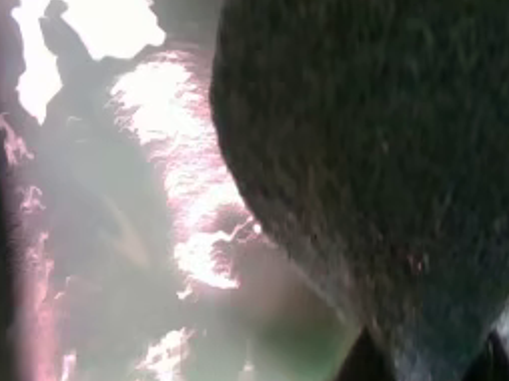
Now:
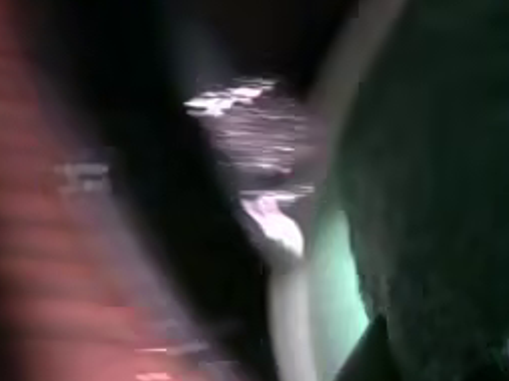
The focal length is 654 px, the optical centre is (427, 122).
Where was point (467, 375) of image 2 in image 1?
on the gripper
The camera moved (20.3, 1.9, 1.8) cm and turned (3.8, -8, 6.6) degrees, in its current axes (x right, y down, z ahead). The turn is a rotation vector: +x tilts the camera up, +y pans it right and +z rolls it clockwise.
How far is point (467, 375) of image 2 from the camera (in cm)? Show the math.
Match in image 1: it moves with the camera, so can't triangulate
Estimated depth ≈ 7.5 cm
